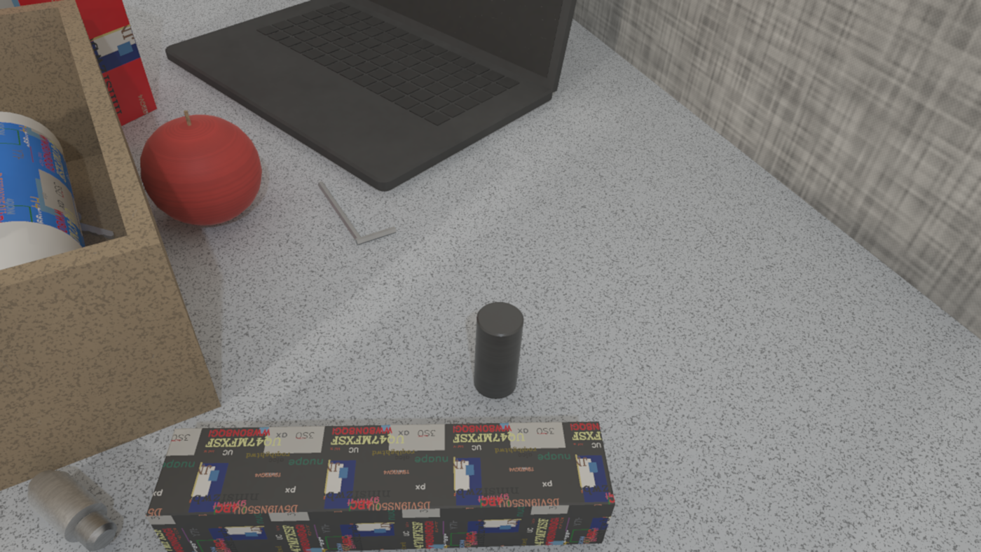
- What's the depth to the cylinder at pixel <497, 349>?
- 0.363m
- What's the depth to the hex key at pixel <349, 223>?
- 0.496m
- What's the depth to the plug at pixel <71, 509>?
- 0.312m
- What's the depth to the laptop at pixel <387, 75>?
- 0.647m
